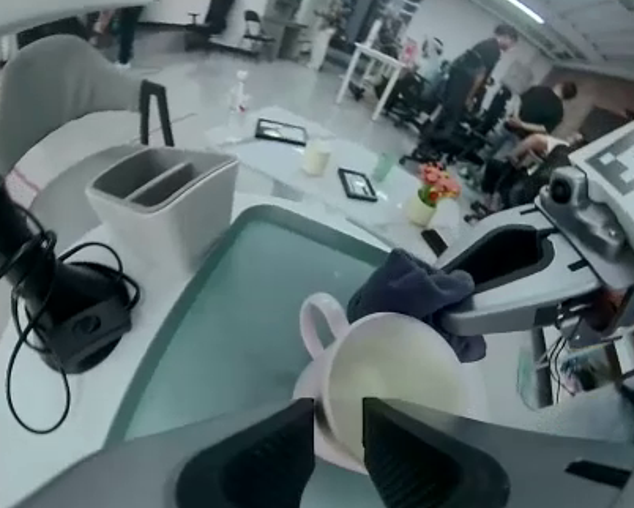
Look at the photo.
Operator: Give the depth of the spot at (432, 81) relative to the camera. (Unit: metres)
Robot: around 2.350 m
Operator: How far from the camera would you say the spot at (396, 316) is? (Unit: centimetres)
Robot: around 12.4 cm
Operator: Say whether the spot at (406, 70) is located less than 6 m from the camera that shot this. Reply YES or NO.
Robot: YES
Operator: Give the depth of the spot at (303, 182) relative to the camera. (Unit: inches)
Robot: around 29.7 in
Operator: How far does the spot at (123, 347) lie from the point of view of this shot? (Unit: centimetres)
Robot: around 15.0 cm
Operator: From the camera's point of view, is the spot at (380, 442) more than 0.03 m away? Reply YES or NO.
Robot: YES
